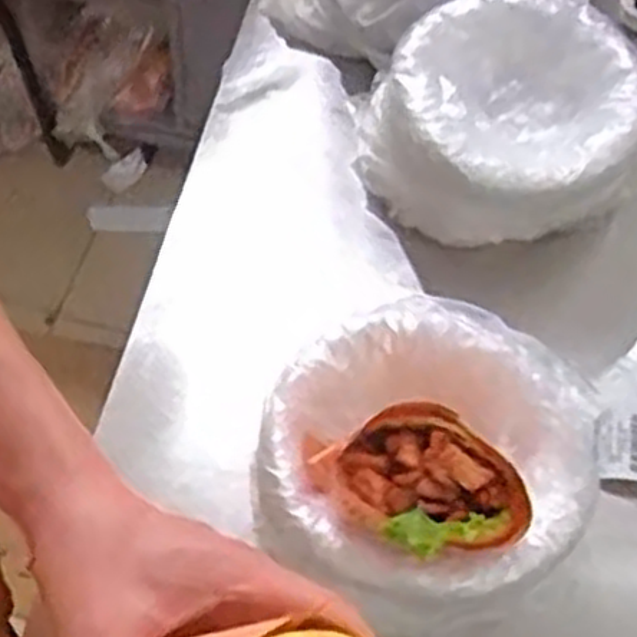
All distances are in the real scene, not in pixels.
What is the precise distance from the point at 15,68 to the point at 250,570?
4.793ft

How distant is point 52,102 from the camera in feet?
5.42

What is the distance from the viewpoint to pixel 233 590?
0.38 meters

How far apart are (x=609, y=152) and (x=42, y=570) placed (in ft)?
1.64

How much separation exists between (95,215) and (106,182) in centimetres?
6.4

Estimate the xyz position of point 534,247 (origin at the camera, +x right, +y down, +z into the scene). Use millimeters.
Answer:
(163, -54, 800)

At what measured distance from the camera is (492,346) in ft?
2.04

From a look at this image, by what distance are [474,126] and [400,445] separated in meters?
0.29

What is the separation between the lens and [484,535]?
53.4 cm

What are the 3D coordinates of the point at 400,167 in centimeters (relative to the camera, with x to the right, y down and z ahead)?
(6.0, -11.3, 77.4)

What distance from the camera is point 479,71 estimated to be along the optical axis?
787 mm

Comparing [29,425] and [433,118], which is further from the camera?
[433,118]

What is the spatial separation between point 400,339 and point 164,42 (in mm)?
1117

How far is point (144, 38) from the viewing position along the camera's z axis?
1598 millimetres

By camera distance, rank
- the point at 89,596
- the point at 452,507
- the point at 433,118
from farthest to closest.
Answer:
the point at 433,118 > the point at 452,507 > the point at 89,596

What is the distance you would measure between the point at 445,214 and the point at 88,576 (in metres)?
0.47

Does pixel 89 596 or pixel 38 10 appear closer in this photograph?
pixel 89 596

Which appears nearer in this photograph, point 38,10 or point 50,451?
point 50,451

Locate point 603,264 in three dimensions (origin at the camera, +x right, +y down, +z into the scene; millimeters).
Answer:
(209, -39, 781)

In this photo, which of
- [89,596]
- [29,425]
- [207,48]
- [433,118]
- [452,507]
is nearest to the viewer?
[89,596]

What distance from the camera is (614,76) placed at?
30.02 inches

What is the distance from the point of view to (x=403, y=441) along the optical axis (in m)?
0.55

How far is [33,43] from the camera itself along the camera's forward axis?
1.60 m
